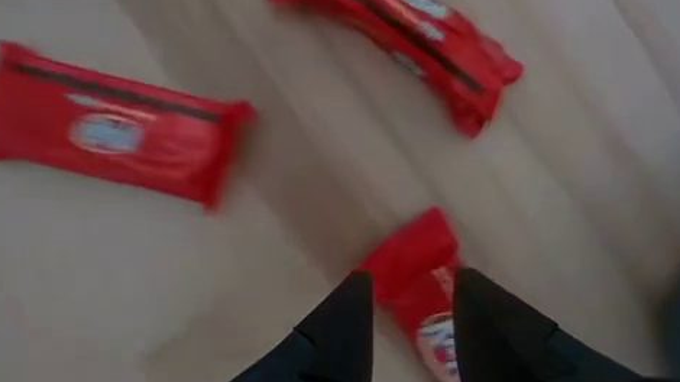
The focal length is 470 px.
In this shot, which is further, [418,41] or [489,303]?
[418,41]

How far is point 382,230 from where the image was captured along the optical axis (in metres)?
0.161

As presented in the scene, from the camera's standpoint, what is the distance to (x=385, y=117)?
6.40 inches

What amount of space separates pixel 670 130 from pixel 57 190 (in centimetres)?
21.4

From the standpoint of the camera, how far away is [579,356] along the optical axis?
0.063 m

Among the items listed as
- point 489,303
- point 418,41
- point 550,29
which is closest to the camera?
point 489,303

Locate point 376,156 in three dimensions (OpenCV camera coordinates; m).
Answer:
(0.013, -0.011, 0.162)

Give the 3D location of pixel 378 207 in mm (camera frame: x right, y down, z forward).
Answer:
(13, 6, 162)

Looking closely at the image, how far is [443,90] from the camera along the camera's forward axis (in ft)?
0.497

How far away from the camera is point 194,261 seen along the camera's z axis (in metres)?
0.160

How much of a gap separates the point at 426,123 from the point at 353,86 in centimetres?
2.8

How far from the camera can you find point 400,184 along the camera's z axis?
0.532 feet

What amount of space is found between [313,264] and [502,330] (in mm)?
95

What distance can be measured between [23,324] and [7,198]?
42mm

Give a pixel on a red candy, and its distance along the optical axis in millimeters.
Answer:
(428,313), 152 millimeters

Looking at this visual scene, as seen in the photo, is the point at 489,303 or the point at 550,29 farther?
the point at 550,29

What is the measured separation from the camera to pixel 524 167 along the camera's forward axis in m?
0.163

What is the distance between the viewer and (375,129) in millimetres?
162
